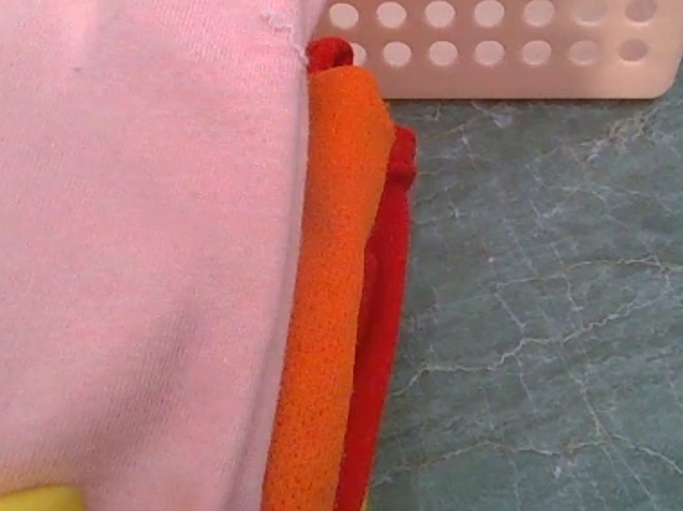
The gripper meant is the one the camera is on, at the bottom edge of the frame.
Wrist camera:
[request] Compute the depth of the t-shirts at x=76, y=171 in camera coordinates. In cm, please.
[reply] I'd say 9.3 centimeters.
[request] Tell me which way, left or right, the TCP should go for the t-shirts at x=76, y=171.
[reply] My answer: left.
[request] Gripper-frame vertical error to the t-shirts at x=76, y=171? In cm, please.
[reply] Nudge it 4.0 centimeters up.
